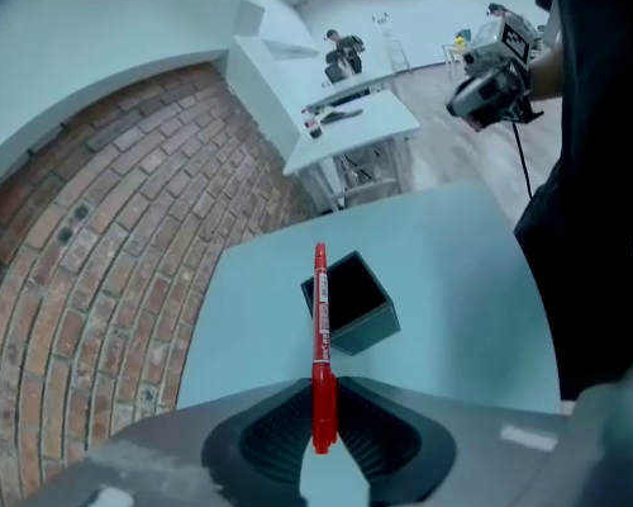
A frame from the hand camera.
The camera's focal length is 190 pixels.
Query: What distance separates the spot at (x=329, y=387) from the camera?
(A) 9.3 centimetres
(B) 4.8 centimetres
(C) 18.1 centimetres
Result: A
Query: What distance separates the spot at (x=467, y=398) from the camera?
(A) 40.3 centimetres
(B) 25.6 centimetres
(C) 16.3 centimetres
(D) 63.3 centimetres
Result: C
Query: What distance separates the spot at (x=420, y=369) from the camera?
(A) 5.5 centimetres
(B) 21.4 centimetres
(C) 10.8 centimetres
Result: B
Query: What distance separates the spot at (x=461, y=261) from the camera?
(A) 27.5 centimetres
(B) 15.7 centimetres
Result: A
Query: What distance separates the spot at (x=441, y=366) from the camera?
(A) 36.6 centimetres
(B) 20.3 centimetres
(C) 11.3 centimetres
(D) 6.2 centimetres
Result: B
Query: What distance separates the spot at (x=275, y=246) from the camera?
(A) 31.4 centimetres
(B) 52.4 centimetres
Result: B
